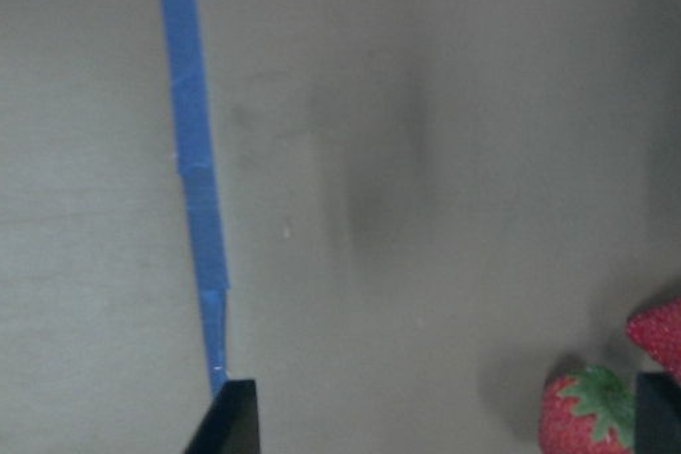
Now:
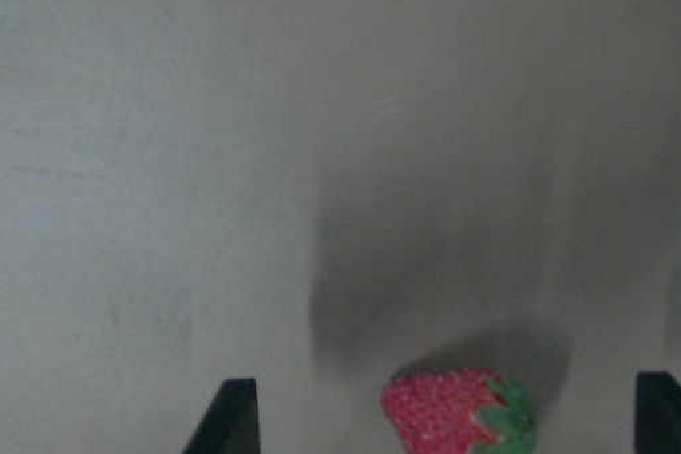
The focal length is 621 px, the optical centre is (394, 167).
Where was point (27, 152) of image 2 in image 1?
[330, 213]
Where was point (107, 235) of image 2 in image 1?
[397, 262]
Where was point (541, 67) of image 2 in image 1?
out of view
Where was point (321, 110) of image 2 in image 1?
[540, 131]
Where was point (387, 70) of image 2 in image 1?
[582, 91]
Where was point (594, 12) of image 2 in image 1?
out of view
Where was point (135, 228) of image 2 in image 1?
[417, 252]
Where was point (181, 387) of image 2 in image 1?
[466, 368]
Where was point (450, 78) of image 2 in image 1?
[626, 86]
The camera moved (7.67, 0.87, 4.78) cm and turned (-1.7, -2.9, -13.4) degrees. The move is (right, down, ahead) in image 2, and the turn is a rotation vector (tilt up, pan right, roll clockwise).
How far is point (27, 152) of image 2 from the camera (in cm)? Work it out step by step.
In image 1: (330, 213)
Lens distortion: small
Corrected for the turn = (330, 213) rotated by (1.7, 2.9, 13.4) degrees = (355, 182)
Disparity in x = 355 − 27 = 328 px
Pixels from centre = 355 − 394 = -39 px
Depth = (focal length × move right − pixels from centre × move ahead) ÷ disparity = (621 × 7.67 − (-39) × 4.78) ÷ 328 = (4763.07 − (-186.42)) ÷ 328 = 4949.49 ÷ 328 = 15.1 cm
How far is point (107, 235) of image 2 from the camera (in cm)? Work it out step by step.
In image 1: (397, 262)
Lens distortion: small
Corrected for the turn = (397, 262) rotated by (1.7, 2.9, 13.4) degrees = (408, 245)
Disparity in x = 408 − 107 = 301 px
Pixels from centre = 408 − 394 = 14 px
Depth = (focal length × move right − pixels from centre × move ahead) ÷ disparity = (621 × 7.67 − 14 × 4.78) ÷ 301 = (4763.07 − 66.92) ÷ 301 = 4696.15 ÷ 301 = 15.6 cm
